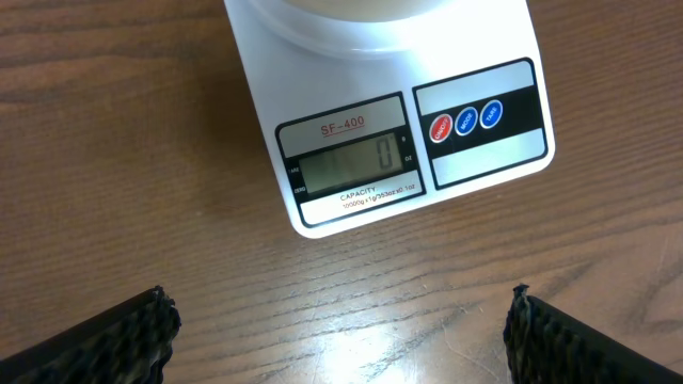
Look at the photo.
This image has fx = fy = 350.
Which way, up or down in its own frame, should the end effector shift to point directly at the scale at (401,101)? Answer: up
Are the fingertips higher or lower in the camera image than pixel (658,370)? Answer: higher
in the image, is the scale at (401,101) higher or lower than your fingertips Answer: higher
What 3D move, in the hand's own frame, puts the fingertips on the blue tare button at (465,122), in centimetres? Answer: right: 6.5 centimetres, then up: 2.5 centimetres, then forward: 11.1 centimetres
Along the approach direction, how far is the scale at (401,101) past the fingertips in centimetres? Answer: 11.1 centimetres
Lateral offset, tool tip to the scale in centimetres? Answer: right: 3.0 centimetres
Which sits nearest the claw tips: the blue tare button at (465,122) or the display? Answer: the display
